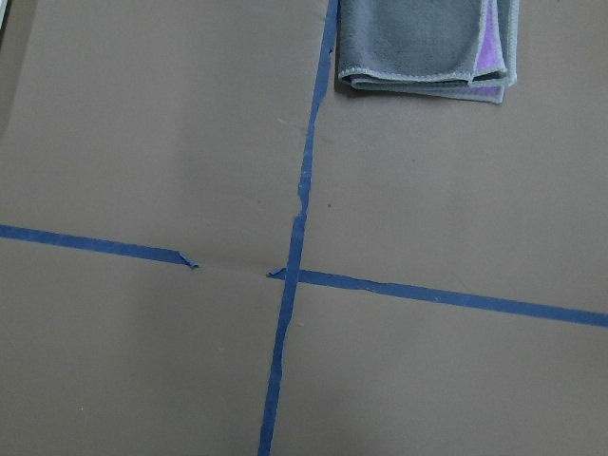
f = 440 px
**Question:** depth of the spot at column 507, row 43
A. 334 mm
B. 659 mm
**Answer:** A. 334 mm

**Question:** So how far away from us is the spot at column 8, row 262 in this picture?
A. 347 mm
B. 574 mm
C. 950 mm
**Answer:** A. 347 mm

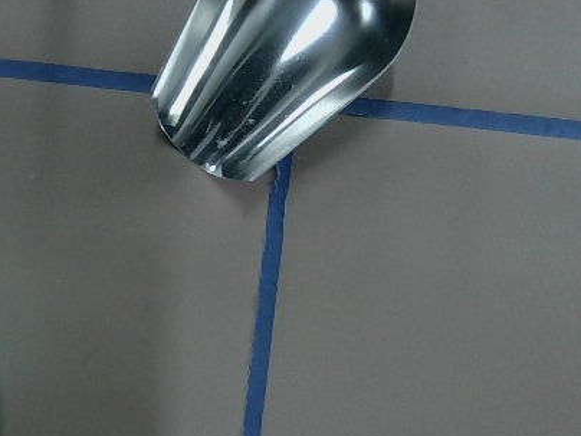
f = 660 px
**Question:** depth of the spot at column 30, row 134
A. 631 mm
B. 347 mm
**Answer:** B. 347 mm

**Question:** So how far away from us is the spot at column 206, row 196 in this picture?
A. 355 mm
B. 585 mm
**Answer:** A. 355 mm

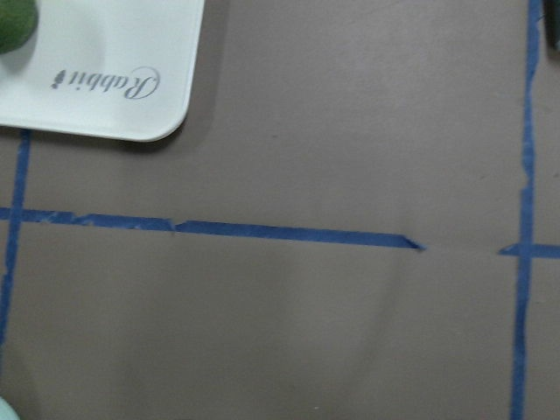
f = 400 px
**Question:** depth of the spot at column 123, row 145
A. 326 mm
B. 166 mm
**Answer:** A. 326 mm

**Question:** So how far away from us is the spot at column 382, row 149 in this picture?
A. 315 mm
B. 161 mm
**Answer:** A. 315 mm

